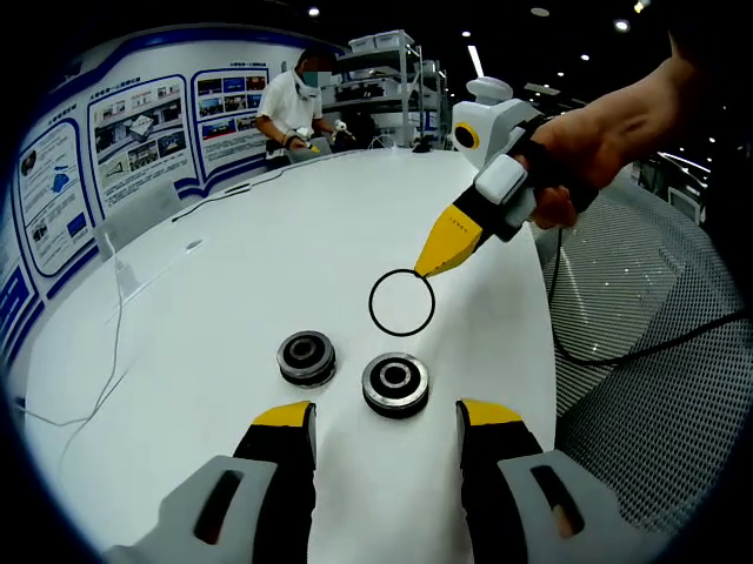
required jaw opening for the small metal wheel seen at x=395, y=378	4.0 cm
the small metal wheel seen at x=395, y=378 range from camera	14.9 cm
